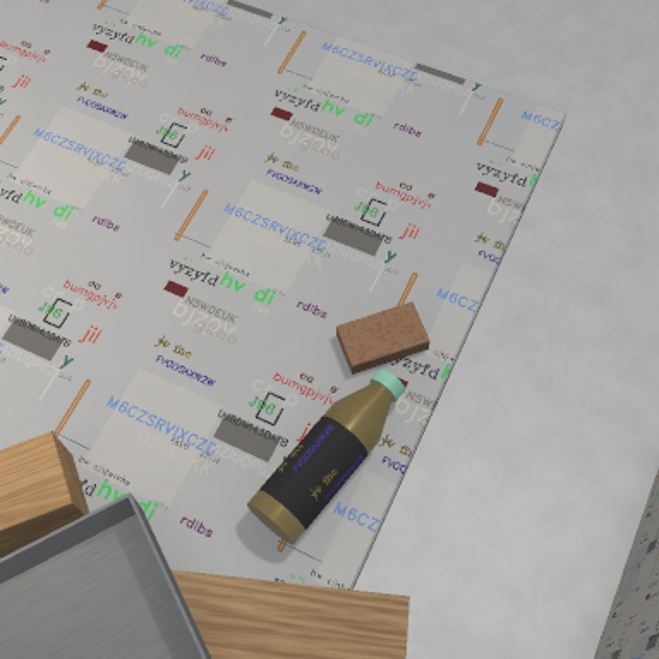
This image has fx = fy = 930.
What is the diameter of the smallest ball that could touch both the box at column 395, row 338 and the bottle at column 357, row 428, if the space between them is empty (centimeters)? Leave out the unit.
1.5

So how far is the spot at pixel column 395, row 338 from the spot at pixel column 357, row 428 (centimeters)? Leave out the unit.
10.8

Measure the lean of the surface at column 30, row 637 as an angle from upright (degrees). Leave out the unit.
90

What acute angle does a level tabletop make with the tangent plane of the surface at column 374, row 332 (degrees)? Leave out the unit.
0

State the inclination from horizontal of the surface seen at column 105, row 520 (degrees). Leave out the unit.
88

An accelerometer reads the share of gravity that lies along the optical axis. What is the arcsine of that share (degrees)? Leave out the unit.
65

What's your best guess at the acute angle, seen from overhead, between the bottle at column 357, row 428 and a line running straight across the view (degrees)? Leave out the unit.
51

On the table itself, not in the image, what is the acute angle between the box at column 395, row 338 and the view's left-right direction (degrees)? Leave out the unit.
20

